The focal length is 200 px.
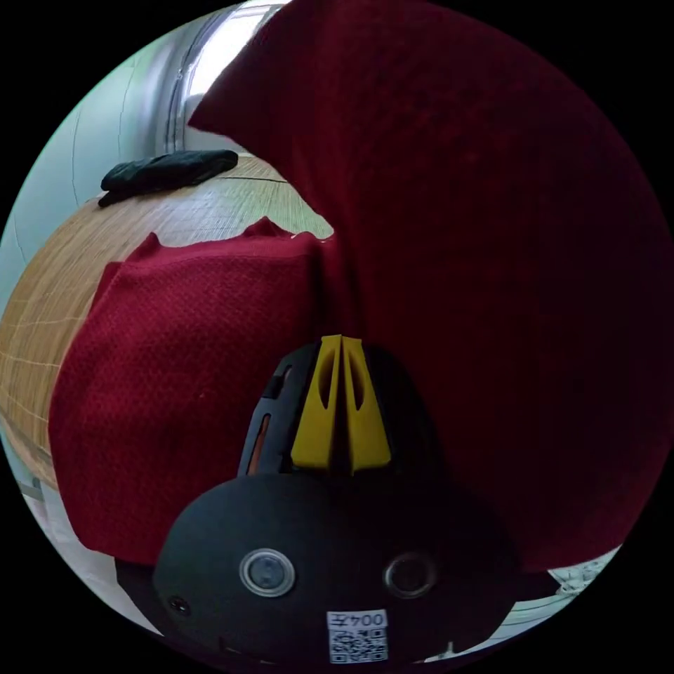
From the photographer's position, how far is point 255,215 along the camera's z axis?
394 mm

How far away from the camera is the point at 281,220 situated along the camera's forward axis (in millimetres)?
409

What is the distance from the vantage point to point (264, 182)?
22.19 inches

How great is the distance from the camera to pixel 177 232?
0.960 feet

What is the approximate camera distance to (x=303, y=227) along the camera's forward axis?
1.364ft

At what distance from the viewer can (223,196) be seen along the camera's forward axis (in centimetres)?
43.0

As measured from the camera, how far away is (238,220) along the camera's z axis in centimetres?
36.5

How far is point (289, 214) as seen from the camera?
1.444ft
